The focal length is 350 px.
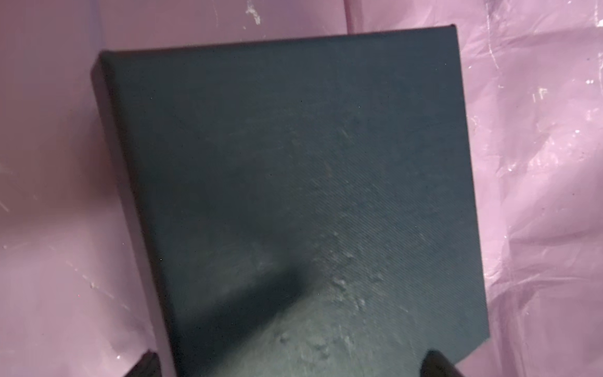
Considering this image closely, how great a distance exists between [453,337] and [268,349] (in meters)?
0.089

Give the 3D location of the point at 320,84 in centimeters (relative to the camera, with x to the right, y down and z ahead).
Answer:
(0.6, -3.3, 11.8)

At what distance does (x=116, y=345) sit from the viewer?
159 millimetres

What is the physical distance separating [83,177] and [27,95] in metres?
0.036

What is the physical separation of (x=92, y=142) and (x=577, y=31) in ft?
0.703

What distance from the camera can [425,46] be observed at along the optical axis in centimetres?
14.5

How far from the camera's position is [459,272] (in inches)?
6.13

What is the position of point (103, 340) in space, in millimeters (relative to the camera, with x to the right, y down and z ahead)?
(-88, 62, 156)

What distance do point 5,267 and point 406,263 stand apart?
158 millimetres

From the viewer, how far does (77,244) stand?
5.83 inches

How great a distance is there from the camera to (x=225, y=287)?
10.0 centimetres

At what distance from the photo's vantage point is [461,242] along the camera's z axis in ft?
0.514

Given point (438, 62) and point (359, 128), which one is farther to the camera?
point (438, 62)

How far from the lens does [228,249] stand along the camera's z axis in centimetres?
10.1

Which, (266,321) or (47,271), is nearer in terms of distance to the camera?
(266,321)

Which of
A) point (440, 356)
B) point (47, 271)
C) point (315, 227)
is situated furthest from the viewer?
point (47, 271)

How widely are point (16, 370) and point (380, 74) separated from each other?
0.182 metres

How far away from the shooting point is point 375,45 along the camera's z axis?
13.1cm

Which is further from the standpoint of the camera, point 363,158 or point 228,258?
point 363,158

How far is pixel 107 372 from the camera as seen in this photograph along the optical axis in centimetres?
15.8

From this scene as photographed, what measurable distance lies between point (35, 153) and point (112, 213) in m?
0.036

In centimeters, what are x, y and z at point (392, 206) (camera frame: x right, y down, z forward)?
(3.5, 0.6, 13.6)

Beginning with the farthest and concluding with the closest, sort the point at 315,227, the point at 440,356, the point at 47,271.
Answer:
1. the point at 47,271
2. the point at 315,227
3. the point at 440,356
